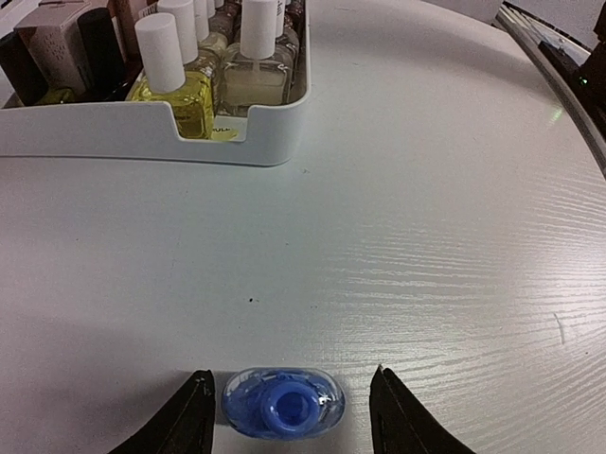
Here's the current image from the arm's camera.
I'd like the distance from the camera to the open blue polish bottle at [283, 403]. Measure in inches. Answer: approx. 2.4 in
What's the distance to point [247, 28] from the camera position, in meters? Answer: approx. 0.124 m
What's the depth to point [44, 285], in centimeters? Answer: approx. 11.0 cm
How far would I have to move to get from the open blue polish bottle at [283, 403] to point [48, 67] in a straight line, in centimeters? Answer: approx. 17.0 cm
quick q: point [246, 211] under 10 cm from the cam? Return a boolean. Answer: false
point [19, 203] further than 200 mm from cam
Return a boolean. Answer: false
